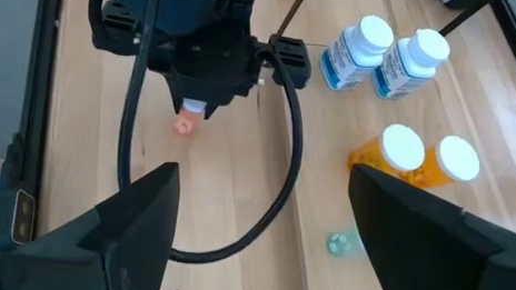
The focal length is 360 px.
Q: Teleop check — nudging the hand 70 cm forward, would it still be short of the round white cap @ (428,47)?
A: no
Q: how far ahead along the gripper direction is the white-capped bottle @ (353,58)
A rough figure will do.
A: roughly 0.28 m
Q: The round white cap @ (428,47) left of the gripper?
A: no
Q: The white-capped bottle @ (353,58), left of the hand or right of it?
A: right
